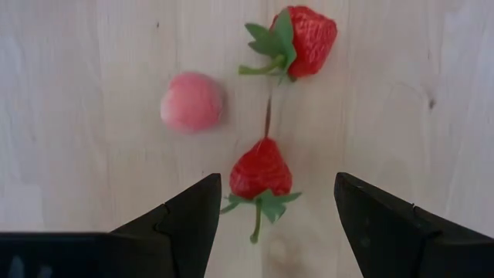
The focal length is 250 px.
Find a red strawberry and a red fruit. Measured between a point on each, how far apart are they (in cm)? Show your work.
Red strawberry: at (297, 41), depth: about 10.6 cm
Red fruit: at (261, 173), depth: about 11.2 cm
Difference in the image plane: about 5.9 cm
Depth difference = 11.2 - 10.6 = 0.6 cm
Distance = sqrt(difference in the image plane^2 + depth difference^2) = sqrt(5.9^2 + 0.6^2) = 5.9 cm
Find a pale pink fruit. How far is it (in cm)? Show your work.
Position in the image: (191, 100)
Edges: (160, 102), (221, 102)
Size in pixels = 221 - 160 = 61 px
Real size: about 2.8 cm
Depth = focal length * real size / size in pixels = 250 * 2.8 / 61 = 11.5 cm
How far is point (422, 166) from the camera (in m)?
0.132
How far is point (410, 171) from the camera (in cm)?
13.2
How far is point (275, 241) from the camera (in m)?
0.141
